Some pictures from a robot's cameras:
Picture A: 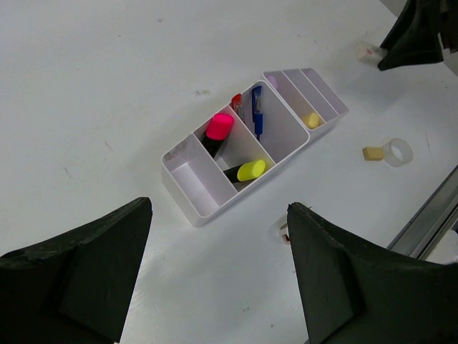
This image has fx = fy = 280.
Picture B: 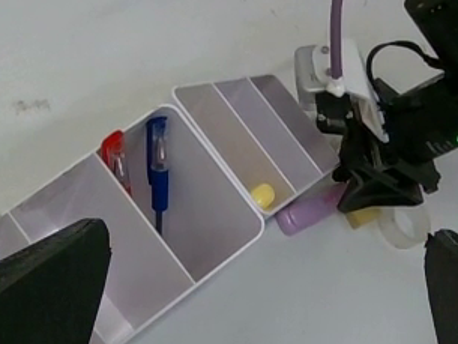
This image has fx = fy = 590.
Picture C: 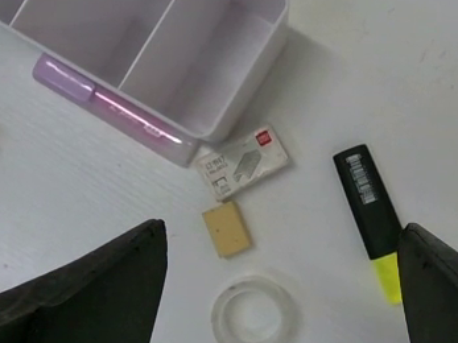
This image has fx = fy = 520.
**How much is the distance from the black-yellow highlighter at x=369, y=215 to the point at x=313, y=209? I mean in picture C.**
Around 3.8 cm

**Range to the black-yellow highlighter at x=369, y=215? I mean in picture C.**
Around 32.6 cm

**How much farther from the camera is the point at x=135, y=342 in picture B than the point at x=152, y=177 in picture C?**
5.5 cm

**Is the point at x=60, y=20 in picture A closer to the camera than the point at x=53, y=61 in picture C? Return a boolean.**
False

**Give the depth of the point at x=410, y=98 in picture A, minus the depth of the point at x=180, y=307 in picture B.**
14.4 cm

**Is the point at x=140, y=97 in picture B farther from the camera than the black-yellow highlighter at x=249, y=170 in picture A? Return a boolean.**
True

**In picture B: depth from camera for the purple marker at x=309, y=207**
Around 52.0 cm

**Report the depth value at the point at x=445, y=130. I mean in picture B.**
Around 42.0 cm

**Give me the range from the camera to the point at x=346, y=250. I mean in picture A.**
Around 8.1 cm

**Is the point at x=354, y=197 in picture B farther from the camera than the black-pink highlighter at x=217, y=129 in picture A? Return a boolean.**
True

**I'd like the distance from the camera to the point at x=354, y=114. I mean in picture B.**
Around 41.4 cm

